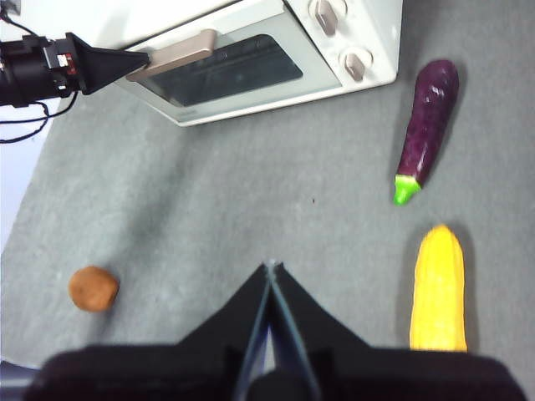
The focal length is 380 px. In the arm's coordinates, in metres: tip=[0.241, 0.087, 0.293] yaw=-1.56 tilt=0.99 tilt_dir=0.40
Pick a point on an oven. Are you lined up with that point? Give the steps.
Oven: at (252, 58)
Going straight down, the gripper lands at: (425, 361)
Gap right in the picture ≈ -0.114 m
Gap up in the picture ≈ 0.326 m
Picture right, in the arm's axes = (cos(yaw), sin(yaw)) = (cos(-1.56), sin(-1.56)) = (0.011, -1.000)
Picture up, in the arm's axes = (-sin(yaw), cos(yaw)) = (1.000, 0.011)
Move = gap right × picture right + gap up × picture up = -0.114 × (0.011, -1.000) + 0.326 × (1.000, 0.011) = (0.325, 0.118) m
New position = tip + move = (0.241, 0.087) + (0.325, 0.118) = (0.566, 0.205) m
Distance to move = √(0.325² + 0.118²) = 0.346 m
Lined up (within 0.02 m)? 0.346 ≥ 0.02, so no
